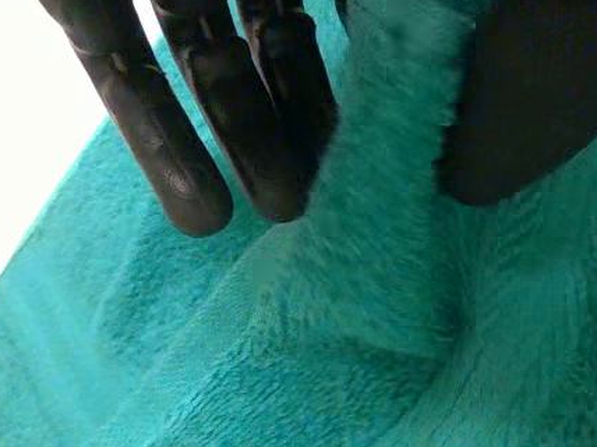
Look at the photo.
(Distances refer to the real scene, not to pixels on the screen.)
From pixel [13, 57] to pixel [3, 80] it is 3 centimetres.
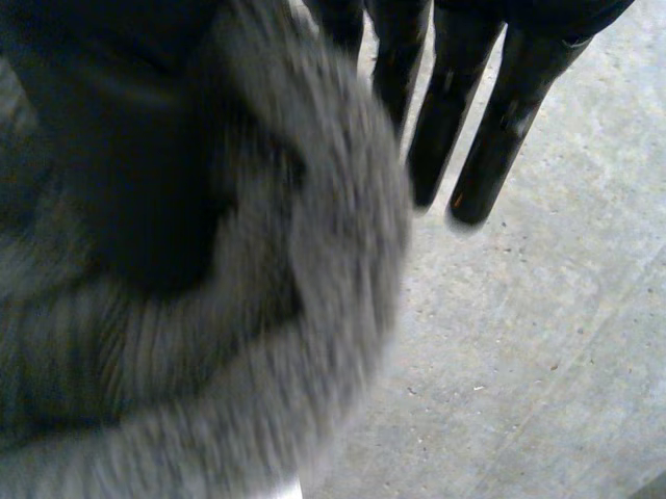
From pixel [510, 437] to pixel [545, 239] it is 35 centimetres.
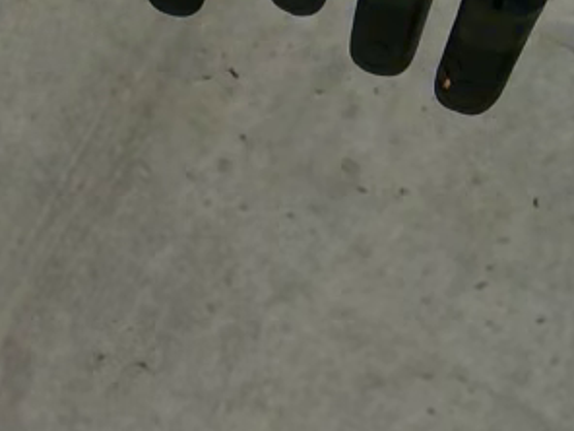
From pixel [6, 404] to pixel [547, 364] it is 46 centimetres.
